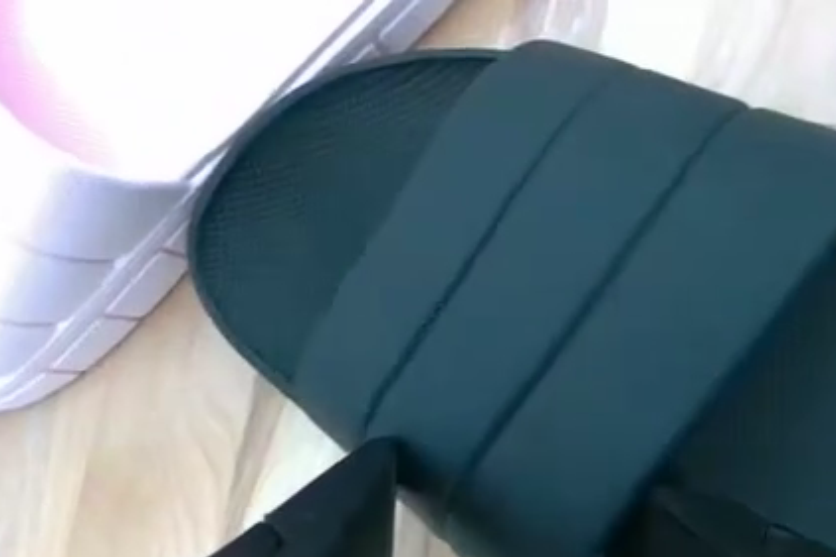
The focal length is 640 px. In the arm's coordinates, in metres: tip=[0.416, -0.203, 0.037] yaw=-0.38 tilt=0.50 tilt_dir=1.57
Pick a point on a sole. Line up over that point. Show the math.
Sole: at (506, 546)
Where the gripper would land: (498, 474)
Error right in the picture ≈ 0.002 m
Error up in the picture ≈ -0.010 m
Picture right, in the arm's axes = (cos(yaw), sin(yaw)) = (cos(-0.38), sin(-0.38)) = (0.929, -0.371)
Picture up, in the arm's axes = (-sin(yaw), cos(yaw)) = (0.371, 0.929)
Move = error right × picture right + error up × picture up = 0.002 × (0.929, -0.371) + (-0.010) × (0.371, 0.929) = (-0.002, -0.010) m
Target = tip + move = (0.416, -0.203) + (-0.002, -0.010) = (0.414, -0.213) m
Distance to move = √((-0.002)² + (-0.010)²) = 0.010 m
Already lined up (within 0.02 m)? 0.010 < 0.02, so yes
